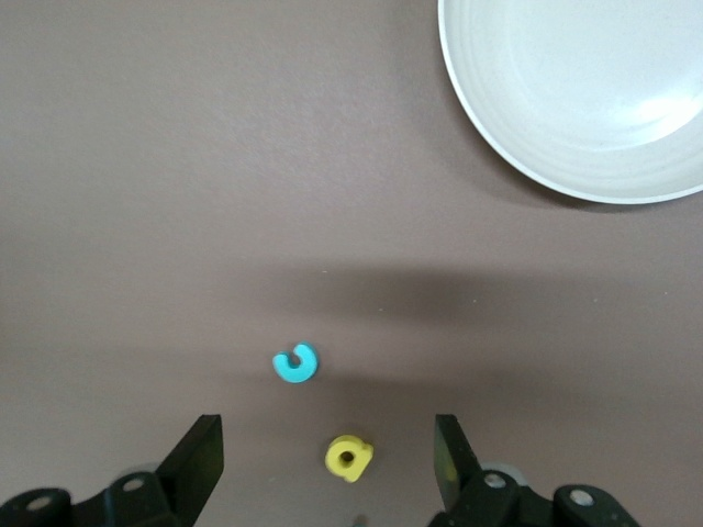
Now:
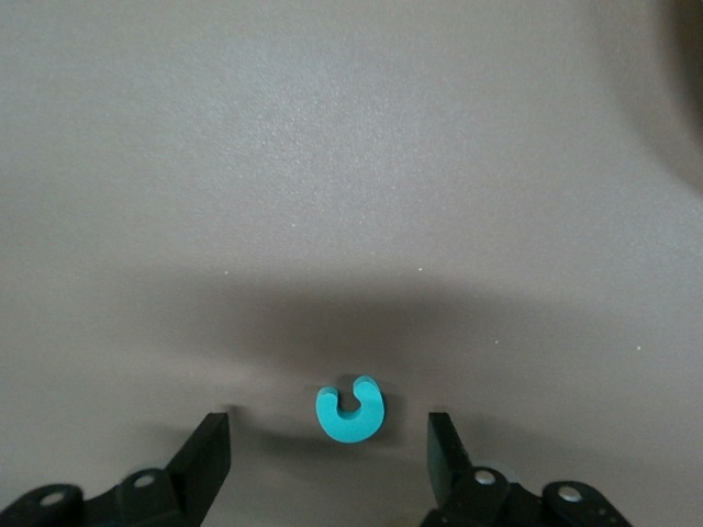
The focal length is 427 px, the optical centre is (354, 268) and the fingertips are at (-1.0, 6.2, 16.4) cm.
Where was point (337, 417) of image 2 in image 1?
[288, 368]
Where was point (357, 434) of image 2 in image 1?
[301, 376]
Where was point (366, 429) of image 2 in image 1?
[307, 373]
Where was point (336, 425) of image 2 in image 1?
[287, 372]
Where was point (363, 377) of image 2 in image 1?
[301, 341]
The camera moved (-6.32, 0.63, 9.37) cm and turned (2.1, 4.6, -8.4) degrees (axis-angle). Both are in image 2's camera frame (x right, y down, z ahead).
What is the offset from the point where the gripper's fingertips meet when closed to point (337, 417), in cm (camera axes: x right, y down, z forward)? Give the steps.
In image 1: (288, 368)
Lens distortion: small
Without the rotation = (288, 368) rotated by (-2.1, -4.6, 8.4) degrees = (236, 373)
Disparity in x = 236 - 337 = -101 px
Pixels from centre = 236 - 354 = -118 px
Depth = (focal length * move right - pixels from centre * move ahead) / disparity = (427 * (-6.32) - (-118) * 9.37) / (-101) = (-2698.64 - (-1105.66)) / (-101) = -1592.98 / (-101) = 15.8 cm
Right of the camera = (x - centre x) * depth / focal length = (337 - 354) * 15.8 / 427 = -0.6 cm
Down from the camera = (y - centre y) * depth / focal length = (417 - 268) * 15.8 / 427 = 5.5 cm
From the fingertips = (right, down, depth) - fingertips = (-0.6, 5.5, 15.8) - (-1.0, 6.2, 16.4) = (0.4, -0.7, -0.6) cm
Would the fingertips close on that exact spot? yes
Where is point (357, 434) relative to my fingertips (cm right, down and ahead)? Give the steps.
In image 1: (301, 376)
Lens distortion: small
Without the rotation = (301, 376) rotated by (-2.1, -4.6, 8.4) degrees = (248, 383)
Disparity in x = 248 - 357 = -109 px
Pixels from centre = 248 - 354 = -106 px
Depth = (focal length * move right - pixels from centre * move ahead) / disparity = (427 * (-6.32) - (-106) * 9.37) / (-109) = (-2698.64 - (-993.22)) / (-109) = -1705.42 / (-109) = 15.6 cm
Right of the camera = (x - centre x) * depth / focal length = (357 - 354) * 15.6 / 427 = 0.1 cm
Down from the camera = (y - centre y) * depth / focal length = (434 - 268) * 15.6 / 427 = 6.1 cm
From the fingertips = (right, down, depth) - fingertips = (0.1, 6.1, 15.6) - (-1.0, 6.2, 16.4) = (1.1, -0.1, -0.8) cm
Would the fingertips close on that exact spot? yes
